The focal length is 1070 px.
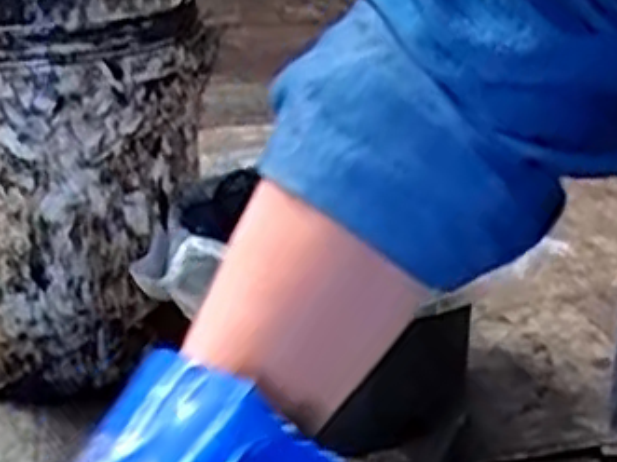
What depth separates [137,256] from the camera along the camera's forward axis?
0.942 metres

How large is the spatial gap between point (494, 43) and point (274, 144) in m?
0.103

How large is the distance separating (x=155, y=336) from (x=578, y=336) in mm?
423

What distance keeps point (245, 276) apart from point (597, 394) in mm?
645

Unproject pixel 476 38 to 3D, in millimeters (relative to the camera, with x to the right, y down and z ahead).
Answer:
(54, -62, 343)

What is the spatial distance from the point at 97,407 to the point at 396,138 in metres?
0.651

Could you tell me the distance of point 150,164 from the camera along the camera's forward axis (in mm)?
920

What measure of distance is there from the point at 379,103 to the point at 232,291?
0.291 feet

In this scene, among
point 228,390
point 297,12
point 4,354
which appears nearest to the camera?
point 228,390

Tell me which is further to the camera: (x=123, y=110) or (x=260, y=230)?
(x=123, y=110)

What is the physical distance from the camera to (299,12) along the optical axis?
2.275m

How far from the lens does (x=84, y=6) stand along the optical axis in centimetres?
105.7

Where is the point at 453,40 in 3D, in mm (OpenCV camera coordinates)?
(47, -62, 348)

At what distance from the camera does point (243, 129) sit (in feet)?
5.175

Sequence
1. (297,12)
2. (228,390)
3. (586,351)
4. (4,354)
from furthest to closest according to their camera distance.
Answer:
1. (297,12)
2. (586,351)
3. (4,354)
4. (228,390)

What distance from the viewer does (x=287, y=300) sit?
39.4 cm

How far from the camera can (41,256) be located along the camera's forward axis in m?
0.905

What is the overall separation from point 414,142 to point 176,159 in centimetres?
59.8

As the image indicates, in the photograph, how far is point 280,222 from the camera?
40.0 centimetres

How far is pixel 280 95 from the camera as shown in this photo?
418mm

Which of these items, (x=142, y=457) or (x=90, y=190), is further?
(x=90, y=190)

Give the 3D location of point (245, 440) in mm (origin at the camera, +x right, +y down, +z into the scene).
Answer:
(-20, 67, 339)

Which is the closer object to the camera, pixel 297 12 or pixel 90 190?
pixel 90 190
